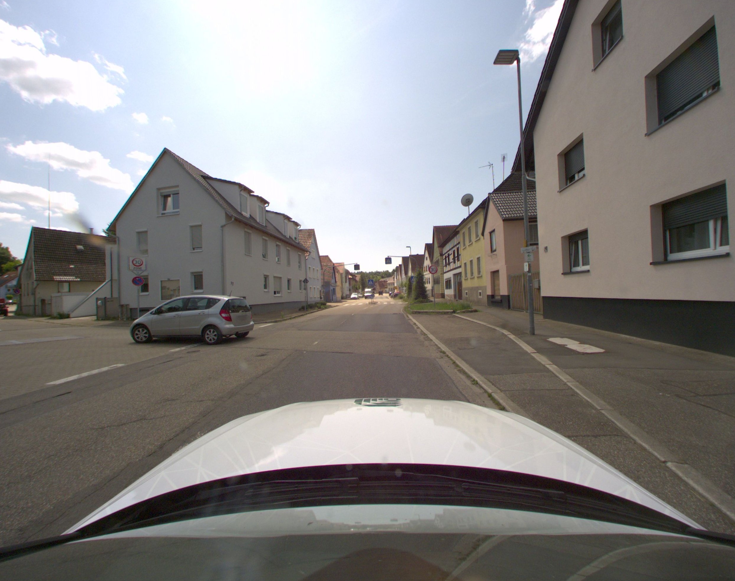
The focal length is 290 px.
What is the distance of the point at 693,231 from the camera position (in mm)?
5817

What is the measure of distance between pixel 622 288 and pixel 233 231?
1992 centimetres

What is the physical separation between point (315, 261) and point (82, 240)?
27.4 metres

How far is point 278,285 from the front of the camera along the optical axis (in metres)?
26.2

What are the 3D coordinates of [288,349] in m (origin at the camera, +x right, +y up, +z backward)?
(-2.13, -1.58, -7.78)

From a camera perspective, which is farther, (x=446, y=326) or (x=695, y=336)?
(x=446, y=326)

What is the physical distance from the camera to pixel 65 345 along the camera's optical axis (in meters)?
9.63

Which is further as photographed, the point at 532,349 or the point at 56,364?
the point at 56,364

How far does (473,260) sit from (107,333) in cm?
2370

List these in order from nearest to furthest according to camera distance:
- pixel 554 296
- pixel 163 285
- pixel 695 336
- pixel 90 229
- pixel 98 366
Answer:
pixel 695 336 < pixel 98 366 < pixel 554 296 < pixel 163 285 < pixel 90 229

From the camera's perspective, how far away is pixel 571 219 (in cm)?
903

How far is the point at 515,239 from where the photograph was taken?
16321 mm

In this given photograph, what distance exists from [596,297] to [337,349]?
7.48 metres

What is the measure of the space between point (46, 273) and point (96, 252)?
19.3 ft

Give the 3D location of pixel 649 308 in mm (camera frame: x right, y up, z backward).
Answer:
(6381, -400, -6309)

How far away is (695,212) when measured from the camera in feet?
17.7

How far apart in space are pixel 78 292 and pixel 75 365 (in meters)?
35.7

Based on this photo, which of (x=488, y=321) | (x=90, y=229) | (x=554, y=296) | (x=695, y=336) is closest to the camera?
(x=695, y=336)

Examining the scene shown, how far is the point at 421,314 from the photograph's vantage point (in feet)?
58.9

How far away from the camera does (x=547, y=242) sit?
10.6 meters

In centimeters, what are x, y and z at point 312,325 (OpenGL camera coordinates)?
(-268, -167, -1407)

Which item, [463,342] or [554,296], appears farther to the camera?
[554,296]

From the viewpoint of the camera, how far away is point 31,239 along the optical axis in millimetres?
32530
